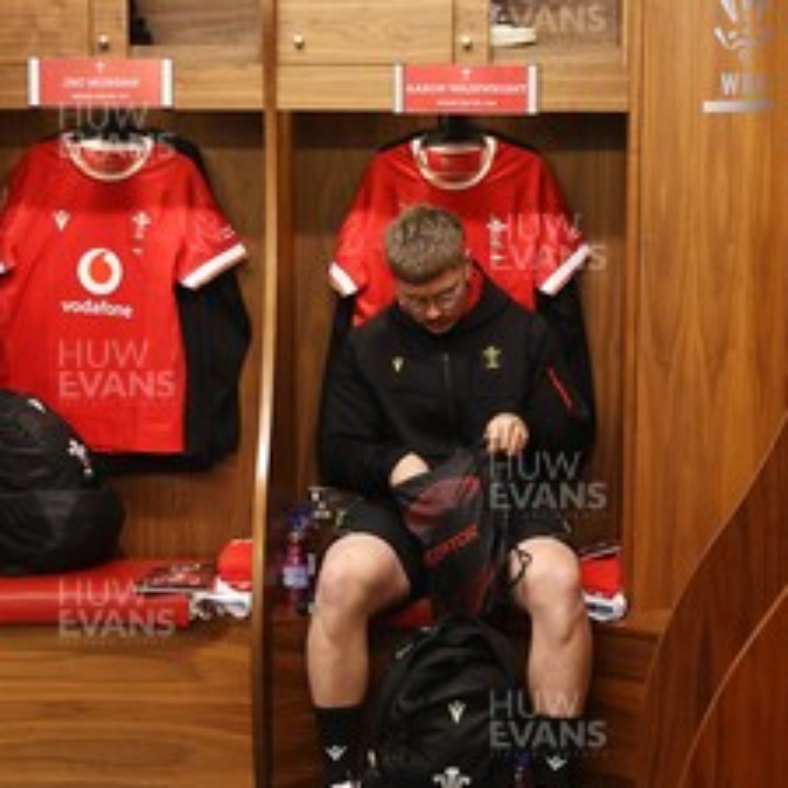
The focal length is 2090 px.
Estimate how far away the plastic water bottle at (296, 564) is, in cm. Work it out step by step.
Endpoints: (302, 502), (293, 612)
Real span ≈ 23.9 cm
Apparent span = √((302 - 293)² + (612 - 502)²) = 110 px
Depth = focal length · real span / apparent span = 2090 · 23.9 / 110 = 454.1 cm
